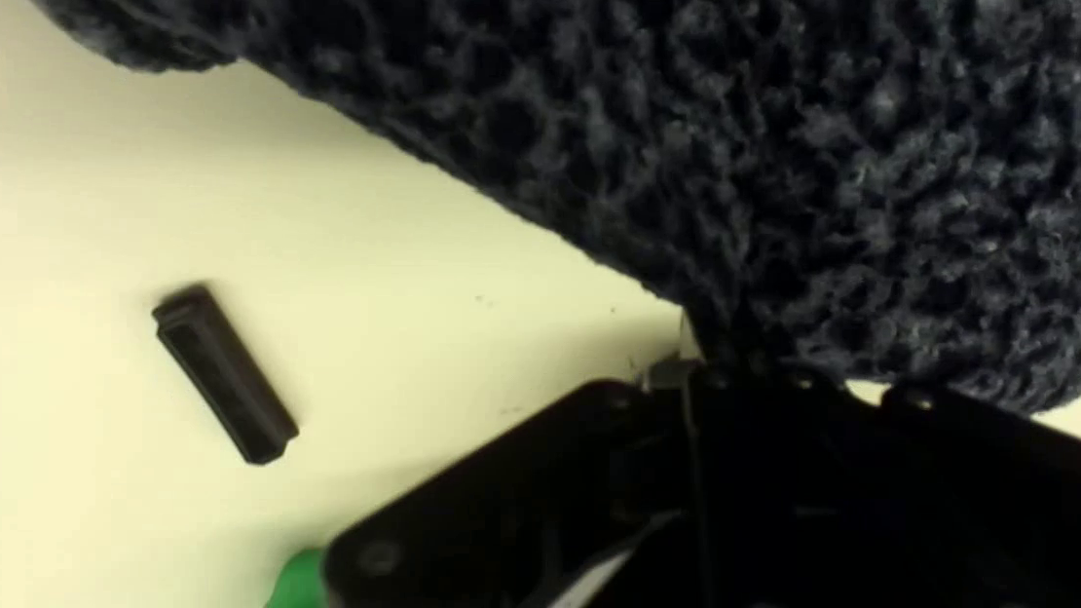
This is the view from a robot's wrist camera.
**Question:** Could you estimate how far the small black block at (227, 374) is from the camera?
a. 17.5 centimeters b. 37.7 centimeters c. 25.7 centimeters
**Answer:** c. 25.7 centimeters

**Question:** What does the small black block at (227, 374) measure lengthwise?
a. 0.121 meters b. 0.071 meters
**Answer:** b. 0.071 meters

